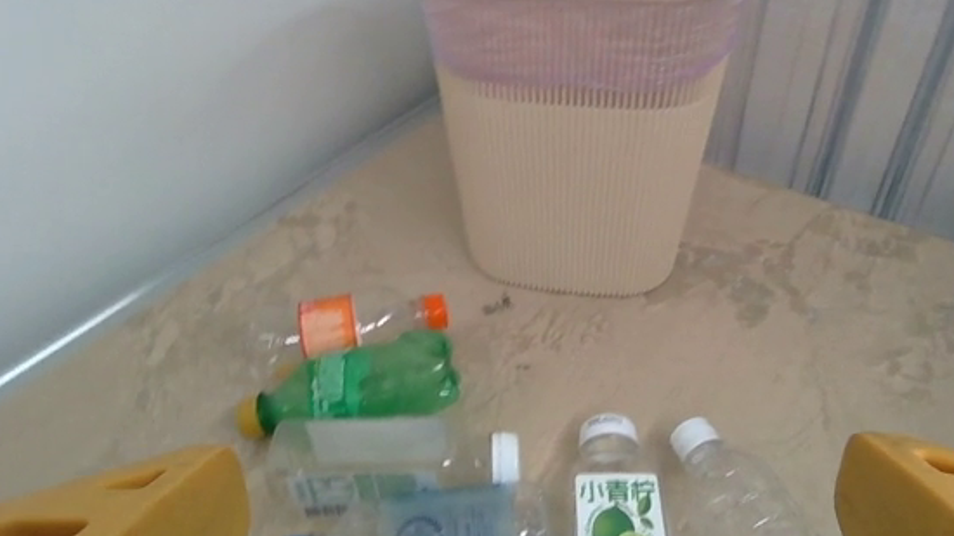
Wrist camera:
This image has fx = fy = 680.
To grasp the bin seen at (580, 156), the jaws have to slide right.
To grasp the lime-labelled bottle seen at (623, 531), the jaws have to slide right.
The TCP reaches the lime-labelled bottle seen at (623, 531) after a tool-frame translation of 2.1 inches to the right, 10.7 inches down and 8.3 inches forward.
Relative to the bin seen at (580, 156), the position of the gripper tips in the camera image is lower.
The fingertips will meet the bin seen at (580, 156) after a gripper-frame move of 1.3 inches to the right, 4.2 inches down and 16.0 inches forward.
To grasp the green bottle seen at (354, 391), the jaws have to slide left.
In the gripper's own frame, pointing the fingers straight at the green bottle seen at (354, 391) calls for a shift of 4.9 inches to the left and 9.6 inches down.
